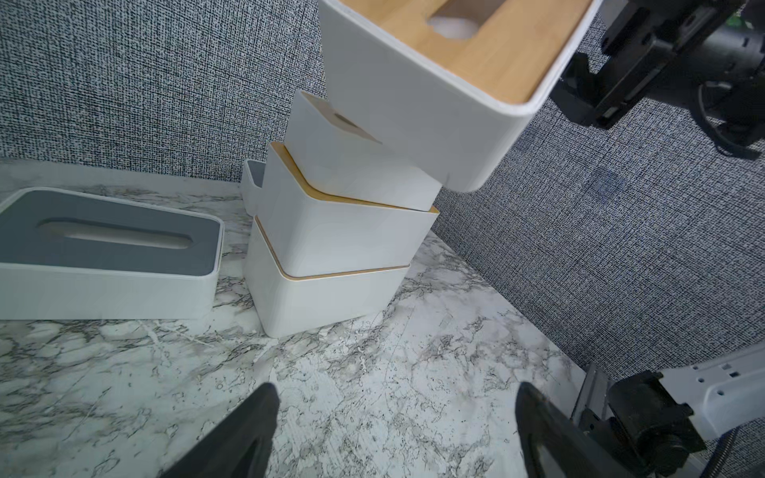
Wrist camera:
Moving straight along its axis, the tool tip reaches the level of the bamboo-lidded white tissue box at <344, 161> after 7.6 inches.
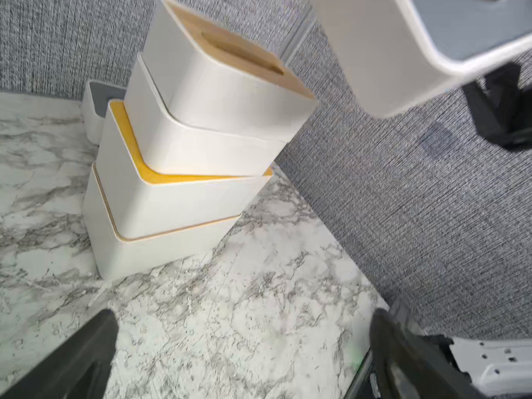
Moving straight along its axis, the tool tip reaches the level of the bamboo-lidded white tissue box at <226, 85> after 6.5 inches.
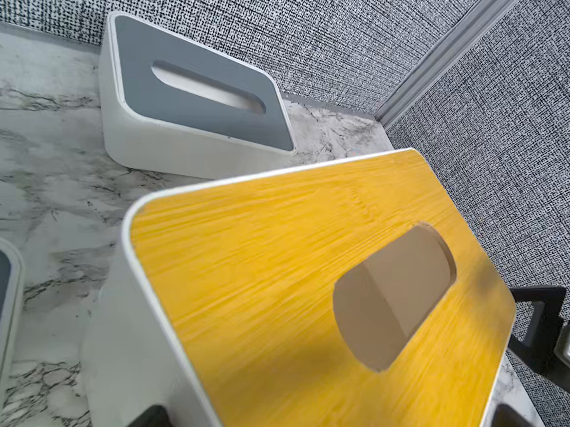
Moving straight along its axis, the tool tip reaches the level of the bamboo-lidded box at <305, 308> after 0.9 inches.
